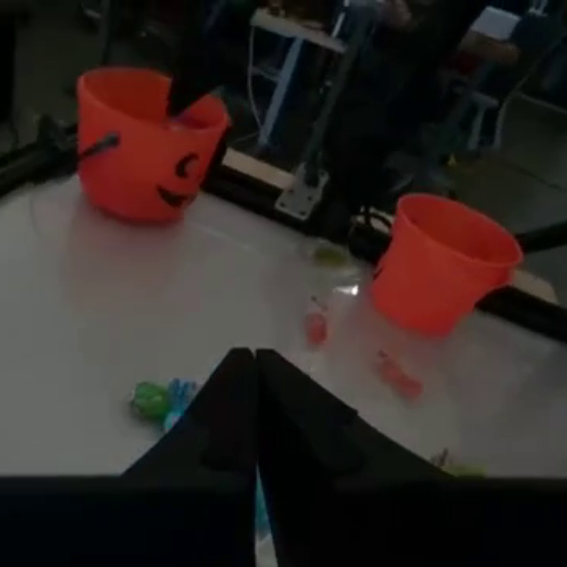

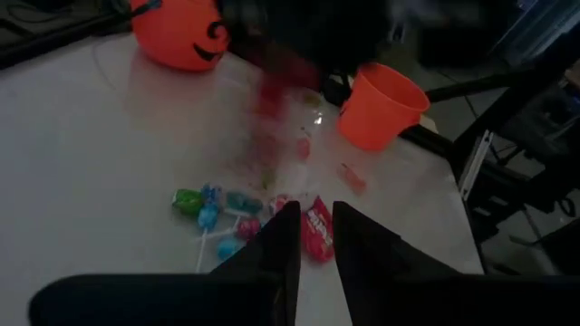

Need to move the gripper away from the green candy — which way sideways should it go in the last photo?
Right.
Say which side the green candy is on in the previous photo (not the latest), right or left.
Left.
